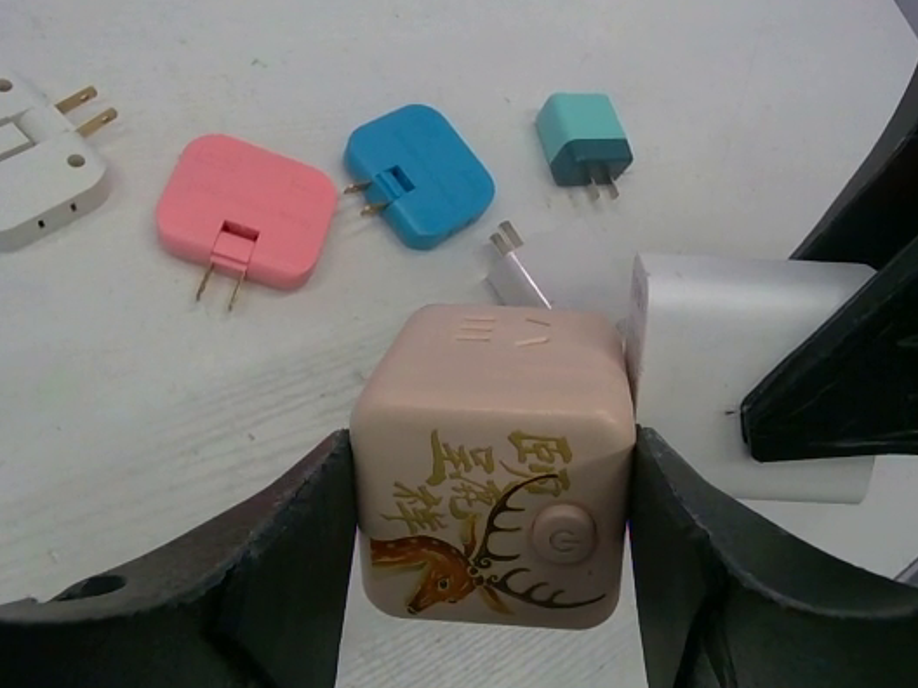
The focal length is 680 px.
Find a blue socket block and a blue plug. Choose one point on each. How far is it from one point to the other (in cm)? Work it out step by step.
Blue socket block: pixel (585, 143), depth ≈ 35.7 cm
Blue plug: pixel (407, 158), depth ≈ 32.1 cm
Offset across the image ≈ 8.8 cm
Depth offset = 35.7 - 32.1 = 3.6 cm
Total distance = √(offset across the image² + depth offset²) = √(8.8² + 3.6²) = 9.5 cm
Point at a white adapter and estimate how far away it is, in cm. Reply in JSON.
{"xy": [35, 176], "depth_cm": 25.1}
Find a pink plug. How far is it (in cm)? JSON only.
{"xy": [244, 211], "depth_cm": 27.9}
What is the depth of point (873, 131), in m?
0.528
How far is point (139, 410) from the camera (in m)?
0.252
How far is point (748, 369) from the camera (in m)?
0.143
